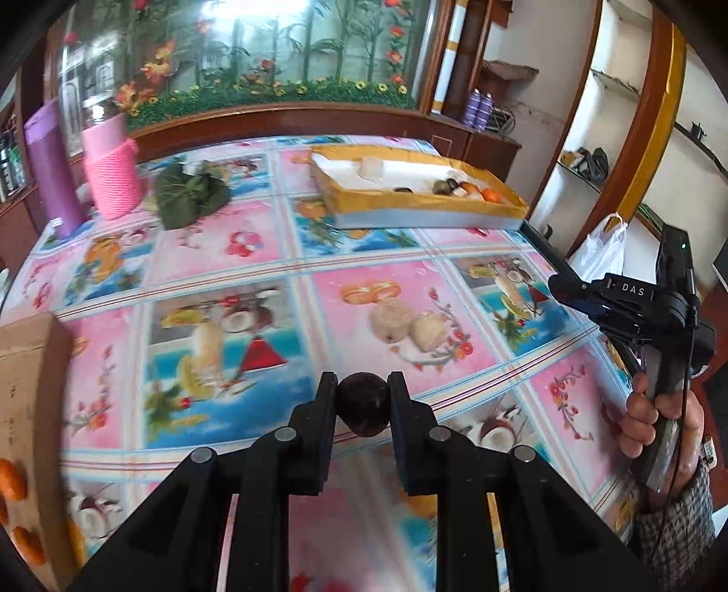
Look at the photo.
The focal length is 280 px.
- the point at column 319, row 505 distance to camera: 12.6 centimetres
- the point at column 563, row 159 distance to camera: 85.7 centimetres
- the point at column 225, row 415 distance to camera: 15.1 centimetres
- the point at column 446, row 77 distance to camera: 109.7 centimetres
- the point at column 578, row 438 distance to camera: 16.4 centimetres
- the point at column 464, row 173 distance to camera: 45.0 centimetres
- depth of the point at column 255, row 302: 21.2 centimetres
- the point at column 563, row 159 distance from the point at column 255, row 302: 131.8 centimetres
